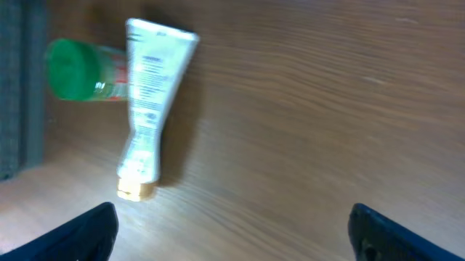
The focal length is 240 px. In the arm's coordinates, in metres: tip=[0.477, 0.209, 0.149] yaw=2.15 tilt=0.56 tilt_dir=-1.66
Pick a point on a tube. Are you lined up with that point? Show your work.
Tube: at (162, 46)
Spot straight below the gripper: (300, 152)
Error right in the image ≈ -0.153 m
Error up in the image ≈ 0.115 m
Image right, in the arm's axes = (cos(yaw), sin(yaw)) = (cos(2.15), sin(2.15)) = (-0.547, 0.837)
Image up, in the arm's axes = (-sin(yaw), cos(yaw)) = (-0.837, -0.547)
Move = error right × image right + error up × image up = -0.153 × (-0.547, 0.837) + 0.115 × (-0.837, -0.547) = (-0.013, -0.191) m
New position = tip + move = (0.477, 0.209) + (-0.013, -0.191) = (0.464, 0.018) m
Length of the move = √((-0.013)² + (-0.191)²) = 0.191 m
Lined up (within 0.02 m)? 0.191 ≥ 0.02, so no
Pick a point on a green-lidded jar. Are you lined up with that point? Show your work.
Green-lidded jar: at (86, 65)
Spot straight below the gripper: (300, 152)
Error right in the image ≈ -0.214 m
Error up in the image ≈ 0.089 m
Image right, in the arm's axes = (cos(yaw), sin(yaw)) = (cos(2.15), sin(2.15)) = (-0.547, 0.837)
Image up, in the arm's axes = (-sin(yaw), cos(yaw)) = (-0.837, -0.547)
Move = error right × image right + error up × image up = -0.214 × (-0.547, 0.837) + 0.089 × (-0.837, -0.547) = (0.043, -0.228) m
New position = tip + move = (0.477, 0.209) + (0.043, -0.228) = (0.520, -0.019) m
Length of the move = √(0.043² + (-0.228)²) = 0.232 m
Lined up (within 0.02 m)? 0.232 ≥ 0.02, so no
